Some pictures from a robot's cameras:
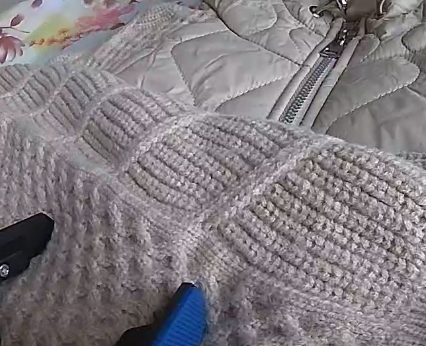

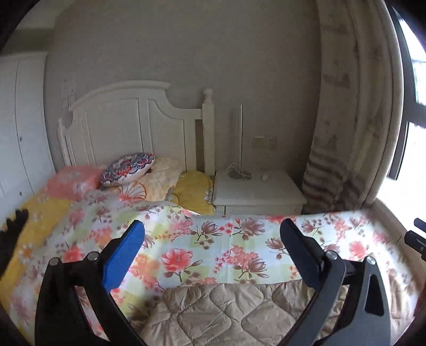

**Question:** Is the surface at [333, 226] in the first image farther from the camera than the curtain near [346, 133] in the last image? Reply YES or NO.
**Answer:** NO

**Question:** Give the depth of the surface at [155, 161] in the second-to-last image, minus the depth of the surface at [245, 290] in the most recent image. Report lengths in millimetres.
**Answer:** -87

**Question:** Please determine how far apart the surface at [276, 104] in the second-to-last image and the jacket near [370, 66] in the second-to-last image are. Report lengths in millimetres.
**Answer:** 56

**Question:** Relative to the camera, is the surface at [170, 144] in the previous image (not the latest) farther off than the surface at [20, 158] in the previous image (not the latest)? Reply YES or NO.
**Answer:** NO

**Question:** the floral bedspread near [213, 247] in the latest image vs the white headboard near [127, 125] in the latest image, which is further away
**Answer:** white headboard

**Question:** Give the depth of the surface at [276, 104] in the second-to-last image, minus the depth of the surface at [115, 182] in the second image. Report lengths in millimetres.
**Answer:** -556

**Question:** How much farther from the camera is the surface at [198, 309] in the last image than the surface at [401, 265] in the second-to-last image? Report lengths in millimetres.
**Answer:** 112

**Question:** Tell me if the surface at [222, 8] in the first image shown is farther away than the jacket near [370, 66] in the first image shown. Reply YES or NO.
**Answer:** YES

